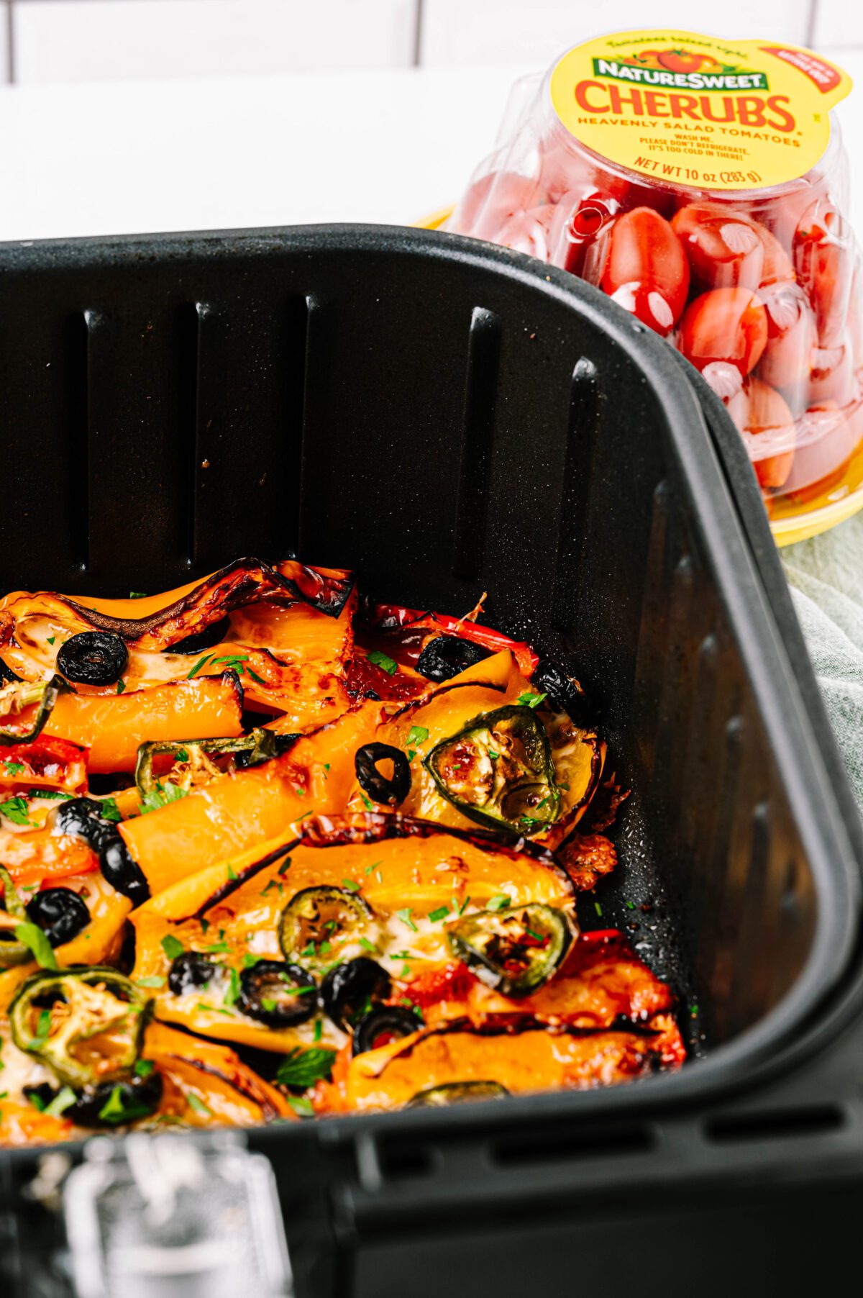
distant one of the jalapeño slice at (79, 1023), the yellow label at (698, 106):
The yellow label
more remote of pixel (195, 743) and pixel (515, 1062):
Pixel (195, 743)
the yellow label at (698, 106)–pixel (195, 743) distance:
23.8 cm
distance from pixel (449, 950) to pixel (515, 1062):
3.1 cm
depth at pixel (449, 950):
42.7 cm
estimated depth of pixel (422, 599):
53.3 cm
pixel (422, 599) distance from the jalapeño slice at (79, 1023):
16.8 cm
